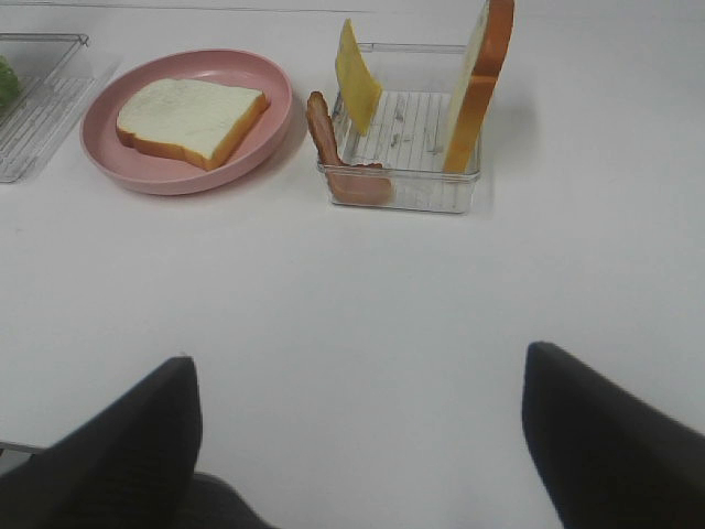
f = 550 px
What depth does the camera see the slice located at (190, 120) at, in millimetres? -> 531mm.
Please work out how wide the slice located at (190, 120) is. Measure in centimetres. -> 12.7cm.
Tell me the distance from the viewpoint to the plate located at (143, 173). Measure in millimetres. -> 516mm.
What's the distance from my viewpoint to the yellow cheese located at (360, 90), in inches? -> 21.3in.
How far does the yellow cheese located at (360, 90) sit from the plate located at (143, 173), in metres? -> 0.221m.
